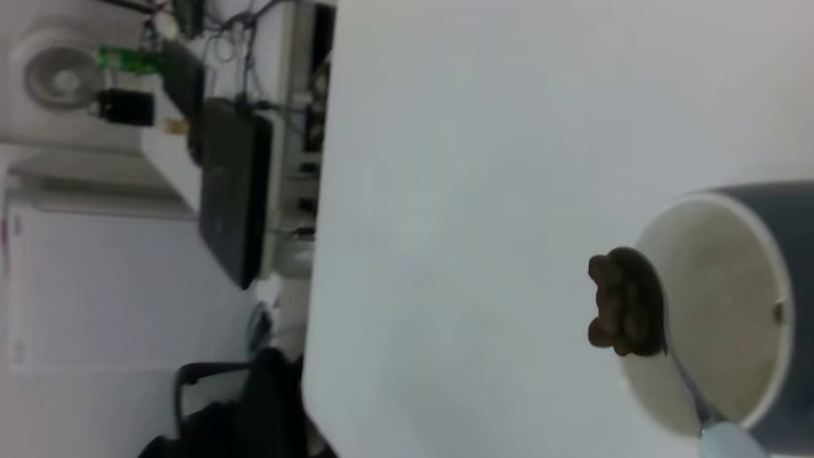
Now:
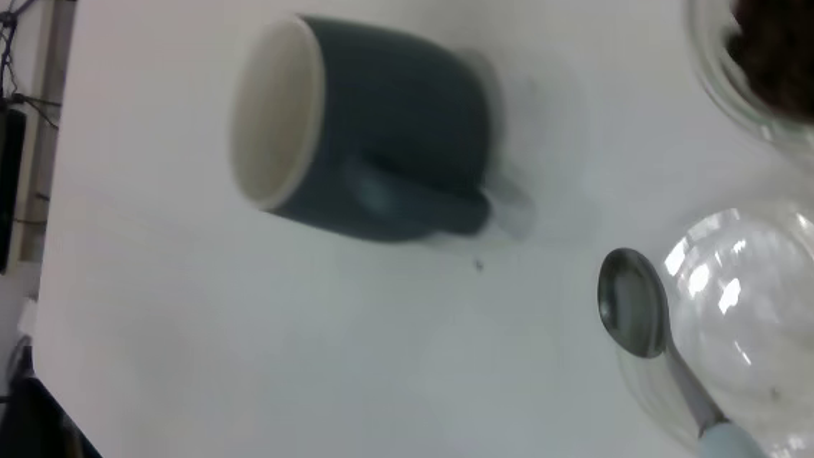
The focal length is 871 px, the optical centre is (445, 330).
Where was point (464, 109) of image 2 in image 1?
out of view
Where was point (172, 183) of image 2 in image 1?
[460, 256]
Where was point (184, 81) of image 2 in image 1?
[473, 143]
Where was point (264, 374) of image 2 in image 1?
out of view
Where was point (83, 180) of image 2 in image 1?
[351, 226]
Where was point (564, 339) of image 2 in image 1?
out of view
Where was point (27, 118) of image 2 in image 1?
[274, 126]
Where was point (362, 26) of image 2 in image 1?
out of view
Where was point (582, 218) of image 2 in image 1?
out of view
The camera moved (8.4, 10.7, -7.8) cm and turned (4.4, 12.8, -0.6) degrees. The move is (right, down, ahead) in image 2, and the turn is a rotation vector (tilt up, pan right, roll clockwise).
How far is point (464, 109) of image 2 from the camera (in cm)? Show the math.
Same point in image 1: out of view, so can't triangulate
Depth by eye ≈ 37.1 cm
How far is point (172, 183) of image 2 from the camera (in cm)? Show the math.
Same point in image 1: (460, 256)
Lens distortion: small
Without the rotation = (460, 256) rotated by (-4.4, -12.8, 0.6) degrees = (263, 322)
Shift in y = 322 - 183 = 139 px
Pixels from centre = 322 - 330 = -8 px
Depth = (focal length · move down - pixels from centre · move ahead) / shift = (871 · 10.7 - (-8) · (-7.8)) / 139 = (9319.7 - 62.4) / 139 = 9257.3 / 139 = 66.6 cm
